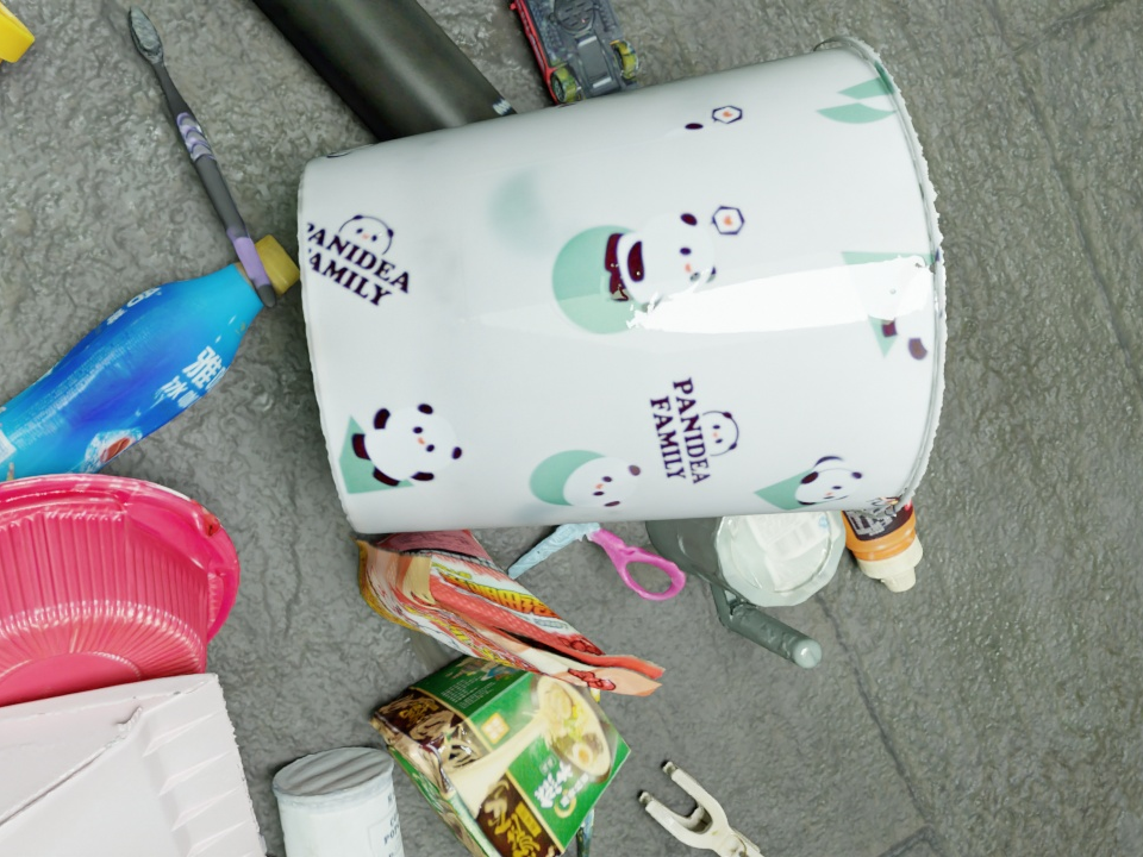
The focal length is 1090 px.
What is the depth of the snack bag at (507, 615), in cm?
56.8
